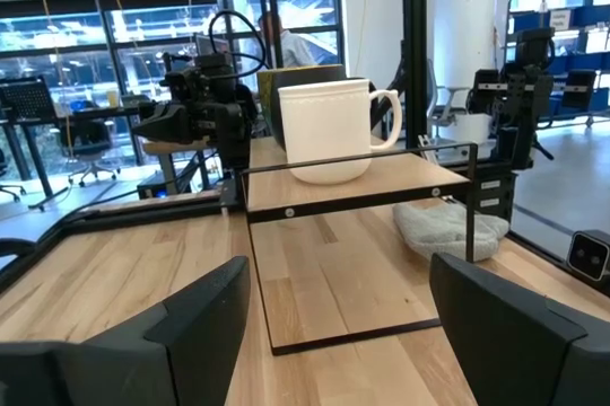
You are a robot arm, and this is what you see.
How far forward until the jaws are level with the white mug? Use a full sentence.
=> Measured along the approach axis, the fingertips are short of the white mug by 9.7 inches.
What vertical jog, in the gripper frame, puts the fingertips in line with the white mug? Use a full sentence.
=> The up/down move of the end effector in its own frame that lines it up with the white mug is 1.0 inches up.
